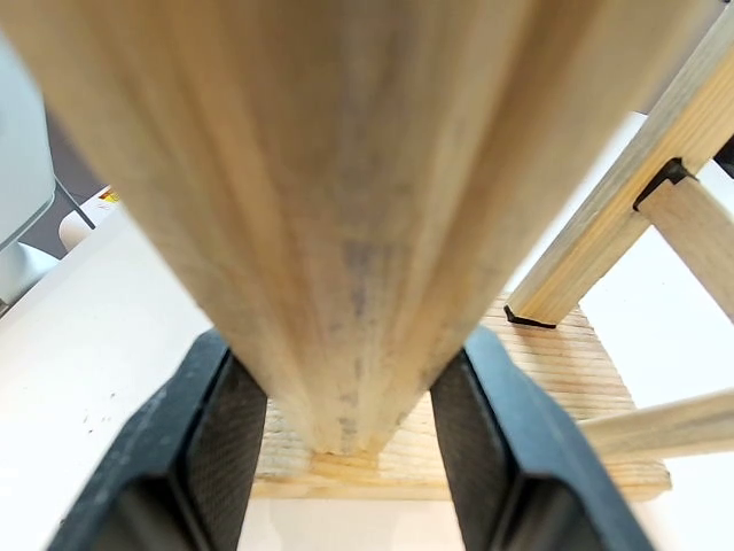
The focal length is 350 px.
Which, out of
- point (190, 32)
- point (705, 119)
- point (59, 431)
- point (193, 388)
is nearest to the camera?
point (190, 32)

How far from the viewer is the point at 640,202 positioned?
5.88 inches

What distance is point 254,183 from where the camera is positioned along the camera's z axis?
1.61 inches

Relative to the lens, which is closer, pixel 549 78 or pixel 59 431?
pixel 549 78

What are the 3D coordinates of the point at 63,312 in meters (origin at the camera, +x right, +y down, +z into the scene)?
(-0.180, 0.011, 0.211)

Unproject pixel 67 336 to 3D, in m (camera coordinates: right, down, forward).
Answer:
(-0.170, 0.024, 0.201)

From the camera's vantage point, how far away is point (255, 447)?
7.8 cm

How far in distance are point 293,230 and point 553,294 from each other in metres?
0.18

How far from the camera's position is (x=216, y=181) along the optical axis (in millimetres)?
41

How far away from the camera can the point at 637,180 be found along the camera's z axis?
0.14 m

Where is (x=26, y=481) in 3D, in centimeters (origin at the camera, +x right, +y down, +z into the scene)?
(-15.0, 8.4, 15.2)

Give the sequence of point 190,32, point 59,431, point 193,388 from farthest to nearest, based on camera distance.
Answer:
point 59,431, point 193,388, point 190,32

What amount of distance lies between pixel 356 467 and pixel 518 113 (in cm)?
13.0

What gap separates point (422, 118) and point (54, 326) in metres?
0.25

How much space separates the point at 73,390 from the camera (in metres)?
0.18

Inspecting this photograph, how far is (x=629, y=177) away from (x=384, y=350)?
0.15 m

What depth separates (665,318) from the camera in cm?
28.2

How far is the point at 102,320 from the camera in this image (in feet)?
0.69

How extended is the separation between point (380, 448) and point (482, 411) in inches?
2.87

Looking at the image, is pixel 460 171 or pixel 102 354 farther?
pixel 102 354

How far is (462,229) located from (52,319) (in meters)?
0.26

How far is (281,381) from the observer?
0.07m

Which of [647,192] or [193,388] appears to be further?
[647,192]
